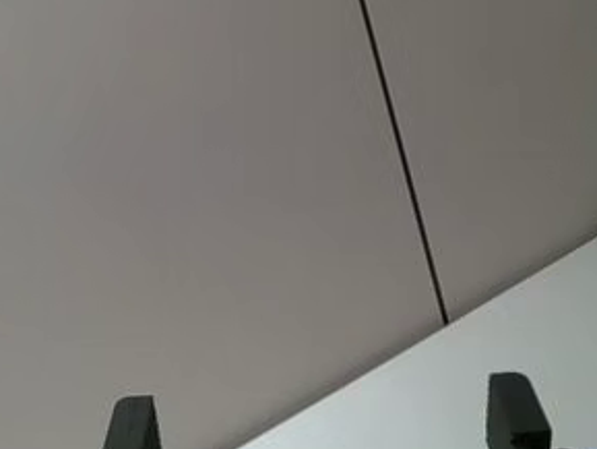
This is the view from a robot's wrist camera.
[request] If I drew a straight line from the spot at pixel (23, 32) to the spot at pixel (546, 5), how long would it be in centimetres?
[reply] 38.0
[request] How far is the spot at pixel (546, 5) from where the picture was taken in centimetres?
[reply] 60.2
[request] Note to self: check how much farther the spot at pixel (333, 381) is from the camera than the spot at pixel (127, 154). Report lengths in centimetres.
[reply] 11.0
